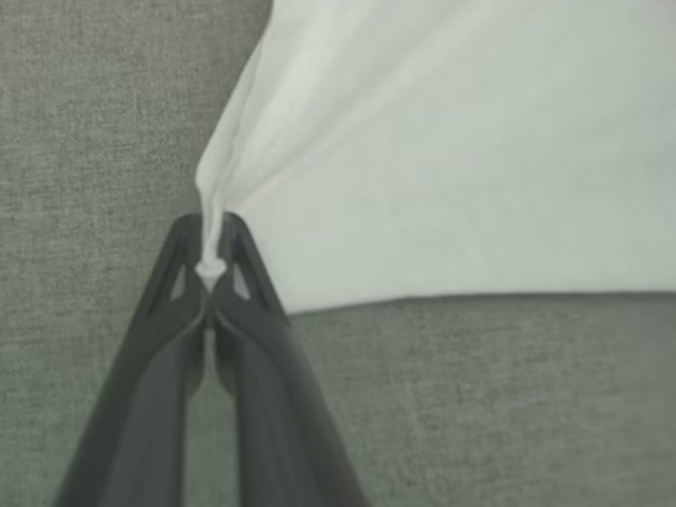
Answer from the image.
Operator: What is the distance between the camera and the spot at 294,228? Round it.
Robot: The spot at 294,228 sits about 0.12m away.
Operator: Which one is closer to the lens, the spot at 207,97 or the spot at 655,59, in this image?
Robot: Pretty sure it's the spot at 207,97.
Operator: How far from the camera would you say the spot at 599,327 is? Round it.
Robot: About 0.13m from the camera.
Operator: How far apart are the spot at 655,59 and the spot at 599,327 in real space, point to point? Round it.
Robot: Approximately 0.07m.
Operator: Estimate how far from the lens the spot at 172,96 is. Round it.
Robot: It's 0.12m away.
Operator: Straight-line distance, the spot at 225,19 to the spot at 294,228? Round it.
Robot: Approximately 0.05m.
